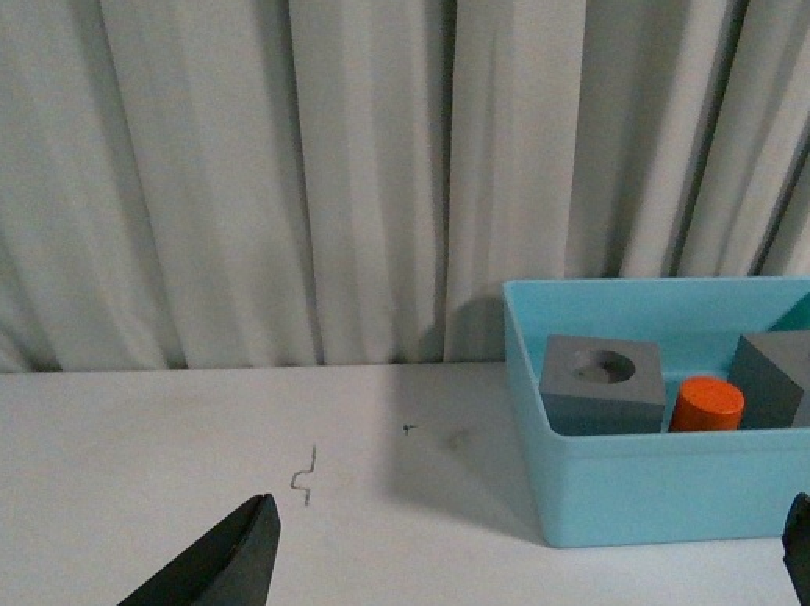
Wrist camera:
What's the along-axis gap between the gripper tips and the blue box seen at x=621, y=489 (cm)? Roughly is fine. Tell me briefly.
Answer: 22 cm more.
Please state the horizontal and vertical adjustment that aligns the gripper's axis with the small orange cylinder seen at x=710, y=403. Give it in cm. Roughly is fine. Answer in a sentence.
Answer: Aligning the claw with the small orange cylinder seen at x=710, y=403 in the gripper frame takes 17 cm to the right and 17 cm down.
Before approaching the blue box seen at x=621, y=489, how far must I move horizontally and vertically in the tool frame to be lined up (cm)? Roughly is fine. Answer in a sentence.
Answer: The alignment correction needed for the blue box seen at x=621, y=489 in the tool frame is 9 cm to the right and 19 cm down.
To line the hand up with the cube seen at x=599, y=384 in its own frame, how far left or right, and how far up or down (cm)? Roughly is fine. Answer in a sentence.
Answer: To center the cube seen at x=599, y=384 on the tool axis, the gripper moves 9 cm to the right and 17 cm down.
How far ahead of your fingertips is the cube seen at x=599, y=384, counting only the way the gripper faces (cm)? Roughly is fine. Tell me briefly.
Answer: Looks like 31 cm.
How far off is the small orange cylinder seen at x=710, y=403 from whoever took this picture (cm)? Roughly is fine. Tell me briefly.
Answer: Around 44 cm.
